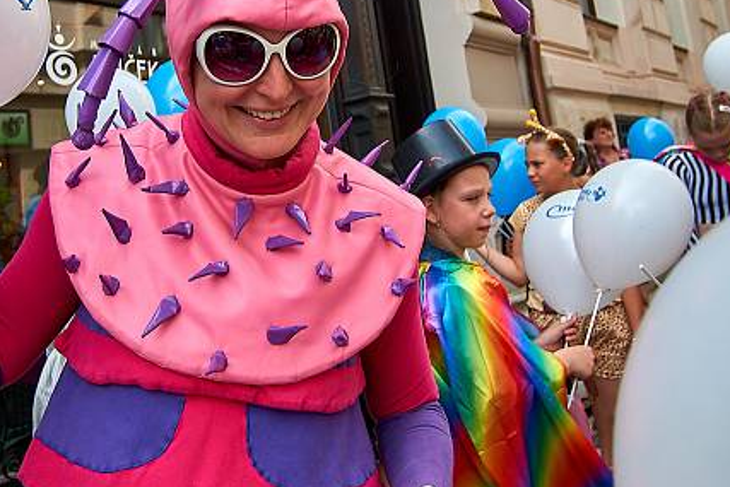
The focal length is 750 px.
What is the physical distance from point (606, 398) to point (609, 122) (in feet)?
14.4

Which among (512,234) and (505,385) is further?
(512,234)

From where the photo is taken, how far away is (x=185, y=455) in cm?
106

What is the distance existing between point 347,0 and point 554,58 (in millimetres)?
2803

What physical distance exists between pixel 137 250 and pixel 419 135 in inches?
56.0

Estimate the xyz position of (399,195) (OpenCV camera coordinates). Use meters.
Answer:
(0.06, -0.09, 1.38)

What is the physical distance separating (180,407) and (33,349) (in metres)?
0.32

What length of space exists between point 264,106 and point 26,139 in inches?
110

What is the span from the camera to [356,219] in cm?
128

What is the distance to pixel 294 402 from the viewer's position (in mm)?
1114

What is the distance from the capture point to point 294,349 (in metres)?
1.13

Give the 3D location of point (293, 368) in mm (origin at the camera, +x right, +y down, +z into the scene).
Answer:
(-107, 183, 1108)

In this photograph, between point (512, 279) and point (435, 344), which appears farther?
point (512, 279)

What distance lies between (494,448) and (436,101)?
173 inches

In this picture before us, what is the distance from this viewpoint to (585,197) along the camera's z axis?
295 cm

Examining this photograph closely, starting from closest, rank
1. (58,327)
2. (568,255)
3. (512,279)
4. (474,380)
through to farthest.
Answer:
(58,327), (474,380), (568,255), (512,279)

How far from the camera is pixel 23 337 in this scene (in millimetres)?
1203

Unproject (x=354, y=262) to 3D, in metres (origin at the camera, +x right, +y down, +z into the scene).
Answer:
(-0.02, 0.03, 1.23)

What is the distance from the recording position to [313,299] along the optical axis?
1.17 m

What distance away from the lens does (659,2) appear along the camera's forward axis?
1059 centimetres

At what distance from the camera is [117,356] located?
111cm

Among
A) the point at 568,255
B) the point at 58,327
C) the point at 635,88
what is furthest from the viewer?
the point at 635,88

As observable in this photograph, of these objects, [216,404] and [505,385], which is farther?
[505,385]
